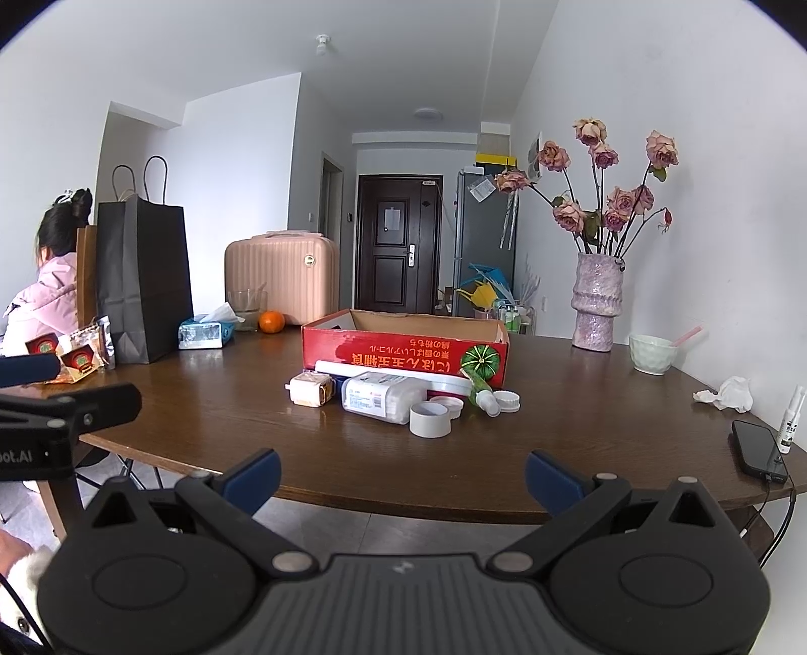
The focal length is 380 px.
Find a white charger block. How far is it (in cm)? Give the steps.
Pixel: (308, 392)
Edges: (287, 386), (334, 392)
Size in pixels = sqrt((334 - 287)^2 + (392 - 386)^2) = 47 px
Real size ≈ 6.0 cm
Distance = focal length * real size / size in pixels = 380 * 6.0 / 47 = 48.5 cm
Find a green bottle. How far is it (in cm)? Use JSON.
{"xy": [479, 393], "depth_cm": 46.2}
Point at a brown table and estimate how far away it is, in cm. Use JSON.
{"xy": [212, 403], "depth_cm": 44.5}
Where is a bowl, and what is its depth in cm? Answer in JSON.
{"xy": [651, 353], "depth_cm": 64.0}
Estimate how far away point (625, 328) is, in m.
1.044
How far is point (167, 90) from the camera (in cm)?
230.5
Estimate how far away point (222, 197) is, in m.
2.887
